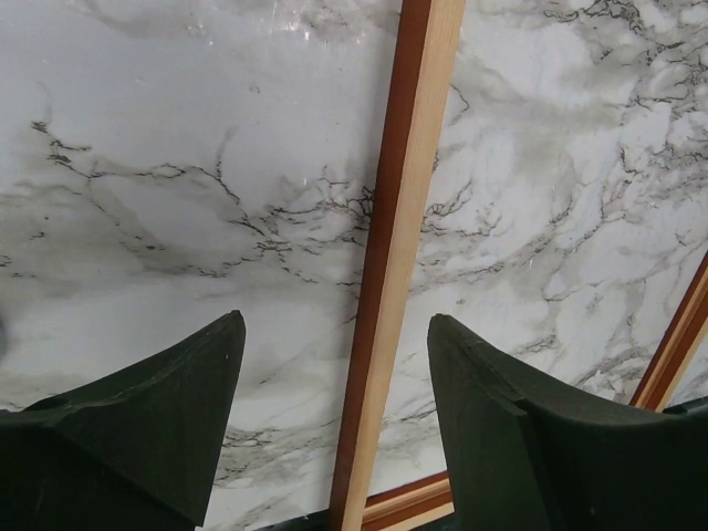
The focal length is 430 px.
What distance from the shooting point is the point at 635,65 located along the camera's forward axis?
0.222 meters

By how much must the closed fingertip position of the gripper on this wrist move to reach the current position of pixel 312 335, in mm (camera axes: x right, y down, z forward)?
(-15, 12, 59)

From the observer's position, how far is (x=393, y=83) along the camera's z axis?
0.550 ft

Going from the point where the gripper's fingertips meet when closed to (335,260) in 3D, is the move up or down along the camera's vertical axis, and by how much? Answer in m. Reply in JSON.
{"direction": "up", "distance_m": 0.023}

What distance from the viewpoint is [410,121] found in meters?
0.160

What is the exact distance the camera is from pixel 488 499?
0.084 metres

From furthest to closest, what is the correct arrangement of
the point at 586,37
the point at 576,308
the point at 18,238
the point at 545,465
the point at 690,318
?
1. the point at 690,318
2. the point at 576,308
3. the point at 586,37
4. the point at 18,238
5. the point at 545,465

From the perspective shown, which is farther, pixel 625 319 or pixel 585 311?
pixel 625 319

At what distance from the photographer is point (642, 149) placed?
254 mm

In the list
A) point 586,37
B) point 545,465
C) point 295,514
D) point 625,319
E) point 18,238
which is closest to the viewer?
point 545,465

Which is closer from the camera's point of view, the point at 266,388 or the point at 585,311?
the point at 266,388

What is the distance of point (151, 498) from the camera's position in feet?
0.258

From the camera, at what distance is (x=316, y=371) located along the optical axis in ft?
0.721

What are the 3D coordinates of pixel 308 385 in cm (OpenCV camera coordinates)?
(-2.5, 5.9, 22.1)

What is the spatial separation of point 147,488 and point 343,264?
0.132 m

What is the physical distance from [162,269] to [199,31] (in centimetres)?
8.3

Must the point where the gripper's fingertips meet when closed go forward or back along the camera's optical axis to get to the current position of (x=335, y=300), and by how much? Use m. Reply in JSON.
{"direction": "forward", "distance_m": 0.056}

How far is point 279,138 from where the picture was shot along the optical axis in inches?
6.33

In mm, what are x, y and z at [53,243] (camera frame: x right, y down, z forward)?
(-102, -9, 143)

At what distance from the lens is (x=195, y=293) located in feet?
0.568

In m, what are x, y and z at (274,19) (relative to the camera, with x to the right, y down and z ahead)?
(-0.027, -0.084, 0.143)

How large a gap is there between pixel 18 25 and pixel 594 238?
0.291 metres

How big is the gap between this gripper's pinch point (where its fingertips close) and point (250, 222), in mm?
56

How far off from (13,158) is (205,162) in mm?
55

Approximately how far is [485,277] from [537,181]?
5.8 centimetres

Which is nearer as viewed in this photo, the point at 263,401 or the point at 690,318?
the point at 263,401

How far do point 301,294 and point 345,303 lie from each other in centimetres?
2.4
